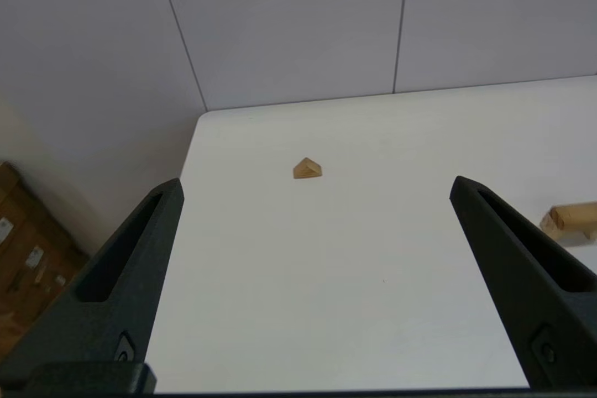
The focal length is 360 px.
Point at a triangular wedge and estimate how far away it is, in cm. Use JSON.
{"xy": [308, 167], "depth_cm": 59.1}
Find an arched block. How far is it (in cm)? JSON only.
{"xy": [595, 232], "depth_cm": 44.9}
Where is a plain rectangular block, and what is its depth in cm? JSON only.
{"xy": [584, 211], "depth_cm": 43.8}
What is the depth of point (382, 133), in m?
0.656
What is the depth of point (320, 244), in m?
0.507
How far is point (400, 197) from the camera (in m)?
0.548
